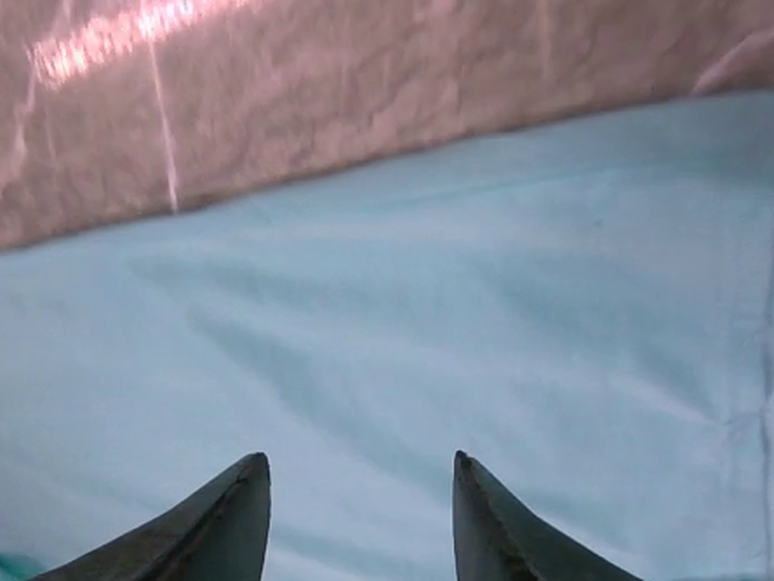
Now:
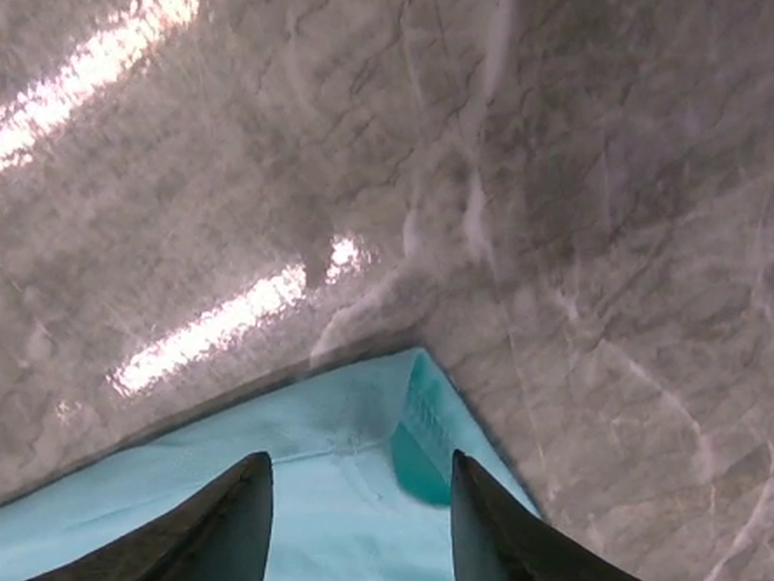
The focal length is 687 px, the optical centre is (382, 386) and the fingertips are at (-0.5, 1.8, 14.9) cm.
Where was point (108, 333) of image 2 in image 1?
[521, 1]
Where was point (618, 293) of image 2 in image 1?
out of view
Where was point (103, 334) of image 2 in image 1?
[515, 2]
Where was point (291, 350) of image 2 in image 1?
[684, 66]
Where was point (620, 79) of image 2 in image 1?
out of view
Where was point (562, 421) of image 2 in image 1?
out of view
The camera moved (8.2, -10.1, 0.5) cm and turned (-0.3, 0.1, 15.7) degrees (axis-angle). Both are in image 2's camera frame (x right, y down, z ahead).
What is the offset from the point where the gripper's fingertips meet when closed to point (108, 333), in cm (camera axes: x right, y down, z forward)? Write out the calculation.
Same point in image 1: (521, 1)
Lens distortion: small
Corrected for the turn = (521, 1) rotated by (0.3, -0.1, -15.7) degrees = (410, -27)
Shift in y = -27 − 333 = -360 px
Pixels from centre = -27 − 386 = -413 px
Depth = (focal length × move down − pixels from centre × move ahead) ÷ shift = (687 × (-10.1) − (-413) × 0.5) ÷ (-360) = (-6938.7 − (-206.5)) ÷ (-360) = -6732.2 ÷ (-360) = 18.7 cm
Right of the camera = (x − centre x) × depth ÷ focal length = (108 − 382) × 18.7 ÷ 687 = -7.5 cm
Down from the camera = (y − centre y) × depth ÷ focal length = (333 − 386) × 18.7 ÷ 687 = -1.4 cm
From the fingertips = (right, down, depth) − fingertips = (-7.5, -1.4, 18.7) − (-0.5, 1.8, 14.9) = (-7.0, -3.2, 3.8) cm
Between the fingers? no
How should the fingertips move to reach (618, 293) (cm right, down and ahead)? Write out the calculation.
Same point in image 1: out of view, so can't triangulate
Estimated depth ≈ 17.2 cm
Right of the camera = (x − centre x) × depth ÷ focal length = (618 − 382) × 17.2 ÷ 687 = 5.9 cm
Down from the camera = (y − centre y) × depth ÷ focal length = (293 − 386) × 17.2 ÷ 687 = -2.3 cm
From the fingertips = (right, down, depth) − fingertips = (5.9, -2.3, 17.2) − (-0.5, 1.8, 14.9) = (6.4, -4.1, 2.3) cm
Between the fingers? no
